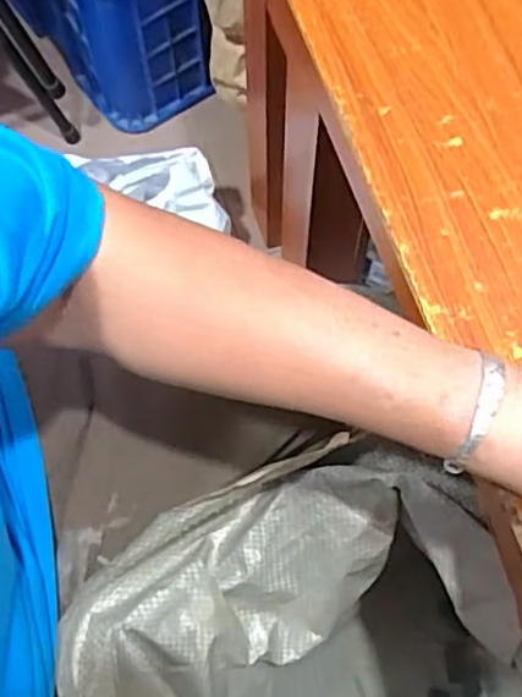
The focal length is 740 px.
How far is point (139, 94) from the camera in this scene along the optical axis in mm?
1214

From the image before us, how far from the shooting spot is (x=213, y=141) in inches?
47.30

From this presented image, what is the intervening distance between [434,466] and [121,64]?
872 mm

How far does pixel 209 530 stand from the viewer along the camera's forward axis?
0.537 meters

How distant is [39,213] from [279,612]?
1.208 feet

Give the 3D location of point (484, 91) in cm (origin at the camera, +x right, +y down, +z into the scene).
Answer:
(14.5, -16.3, 49.7)

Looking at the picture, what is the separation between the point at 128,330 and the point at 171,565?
0.239 m

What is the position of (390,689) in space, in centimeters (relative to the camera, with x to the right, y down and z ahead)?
(15.5, 40.9, 84.9)

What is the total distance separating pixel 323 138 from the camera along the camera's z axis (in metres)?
0.676

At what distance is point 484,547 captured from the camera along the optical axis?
468 mm

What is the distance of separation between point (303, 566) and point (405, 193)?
269mm

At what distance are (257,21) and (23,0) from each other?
0.545 metres

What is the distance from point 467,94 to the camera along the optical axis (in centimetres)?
49.4

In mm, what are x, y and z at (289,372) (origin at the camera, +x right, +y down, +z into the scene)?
(13, 12, 342)

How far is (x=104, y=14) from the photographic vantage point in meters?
1.065

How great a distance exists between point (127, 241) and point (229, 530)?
0.282 metres

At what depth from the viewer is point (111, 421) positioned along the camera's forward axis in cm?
47.9

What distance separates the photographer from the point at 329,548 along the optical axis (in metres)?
0.520
